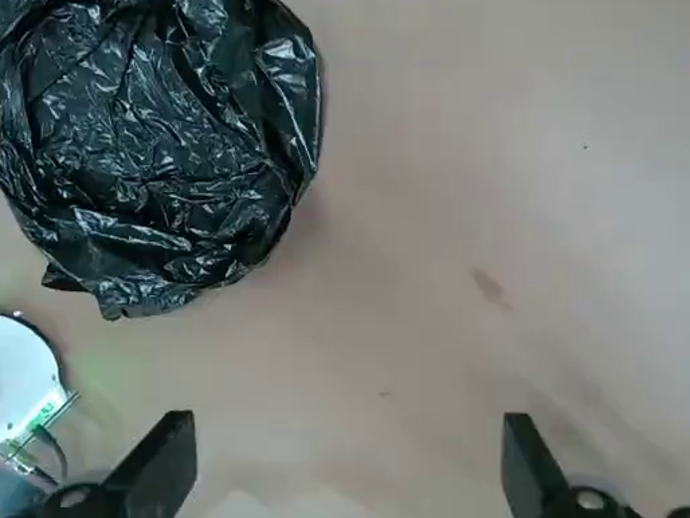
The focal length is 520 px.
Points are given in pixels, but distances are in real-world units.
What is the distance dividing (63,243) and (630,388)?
718 mm

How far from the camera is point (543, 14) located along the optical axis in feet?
1.59

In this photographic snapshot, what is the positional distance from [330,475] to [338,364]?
0.20m

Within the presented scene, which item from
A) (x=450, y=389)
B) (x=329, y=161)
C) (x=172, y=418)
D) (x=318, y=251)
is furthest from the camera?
(x=450, y=389)

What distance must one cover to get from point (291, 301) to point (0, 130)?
35.9cm

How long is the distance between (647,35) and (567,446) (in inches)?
21.40

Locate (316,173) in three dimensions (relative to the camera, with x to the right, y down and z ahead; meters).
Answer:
(-0.031, -0.093, 0.573)

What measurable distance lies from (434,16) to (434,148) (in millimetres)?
130

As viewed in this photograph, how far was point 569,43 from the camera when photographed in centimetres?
49.6

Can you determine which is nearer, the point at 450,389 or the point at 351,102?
the point at 351,102

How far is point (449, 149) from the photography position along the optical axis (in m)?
0.55

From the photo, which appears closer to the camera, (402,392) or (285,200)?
(285,200)

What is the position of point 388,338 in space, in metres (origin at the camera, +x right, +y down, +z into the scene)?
(0.056, 0.102, 0.664)

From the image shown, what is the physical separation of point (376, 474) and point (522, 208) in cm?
44.9

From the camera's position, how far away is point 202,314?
2.183ft

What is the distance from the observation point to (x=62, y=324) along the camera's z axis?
0.69 metres

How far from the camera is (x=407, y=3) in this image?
1.612 ft

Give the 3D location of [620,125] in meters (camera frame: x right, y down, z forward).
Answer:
(0.290, -0.141, 0.526)

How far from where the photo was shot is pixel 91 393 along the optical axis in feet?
2.41

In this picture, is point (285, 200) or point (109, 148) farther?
point (109, 148)

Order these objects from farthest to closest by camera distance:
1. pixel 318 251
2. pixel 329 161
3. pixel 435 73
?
1. pixel 318 251
2. pixel 329 161
3. pixel 435 73

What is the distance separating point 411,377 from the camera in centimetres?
68.9

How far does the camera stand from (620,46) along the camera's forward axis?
49.2 cm
